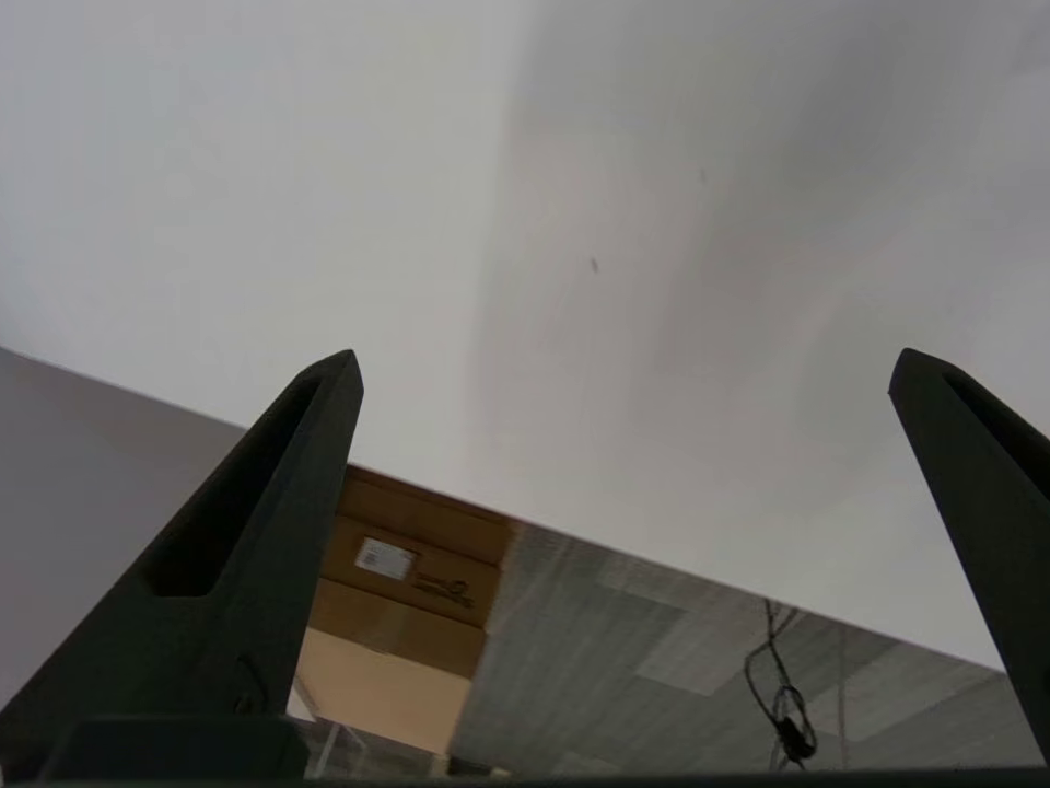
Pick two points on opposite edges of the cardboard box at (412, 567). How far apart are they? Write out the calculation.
Real size ≈ 8.6 cm
Edge pixels: (401, 602), (421, 541)
Size in the image = √((421 − 401)² + (602 − 541)²) = 64 px
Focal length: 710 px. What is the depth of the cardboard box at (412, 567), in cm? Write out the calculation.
Depth = focal length × real size ÷ size in the image = 710 × 8.6 ÷ 64 = 95.4 cm
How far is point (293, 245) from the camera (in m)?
0.219
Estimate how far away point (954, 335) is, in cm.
18.8
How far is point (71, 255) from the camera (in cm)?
24.7
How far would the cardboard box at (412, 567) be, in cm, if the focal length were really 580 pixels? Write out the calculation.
Depth = focal length × real size ÷ size in the image = 580 × 8.6 ÷ 64 = 77.9 cm
